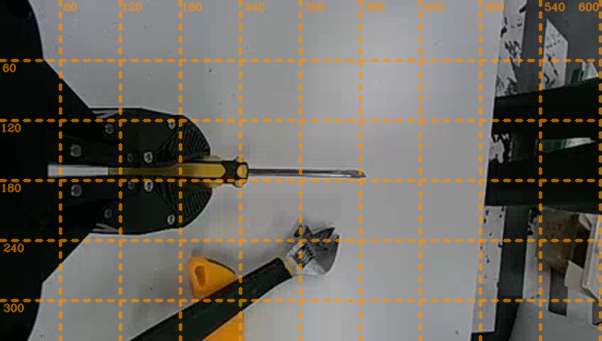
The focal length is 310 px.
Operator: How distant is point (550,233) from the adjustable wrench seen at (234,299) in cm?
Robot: 261.2 centimetres
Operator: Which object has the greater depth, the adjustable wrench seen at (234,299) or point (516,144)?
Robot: point (516,144)
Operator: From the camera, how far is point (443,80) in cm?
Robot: 39.4 centimetres
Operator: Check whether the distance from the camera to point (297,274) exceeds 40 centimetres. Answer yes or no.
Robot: no
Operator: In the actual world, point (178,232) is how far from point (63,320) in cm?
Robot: 8.0 centimetres
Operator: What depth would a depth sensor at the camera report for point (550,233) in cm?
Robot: 211.9 centimetres
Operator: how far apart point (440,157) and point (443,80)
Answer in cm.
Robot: 10.0 centimetres
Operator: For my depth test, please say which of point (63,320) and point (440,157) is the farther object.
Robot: point (440,157)
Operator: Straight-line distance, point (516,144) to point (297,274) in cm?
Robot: 229.1 centimetres
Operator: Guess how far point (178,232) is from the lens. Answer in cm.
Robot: 22.0 centimetres
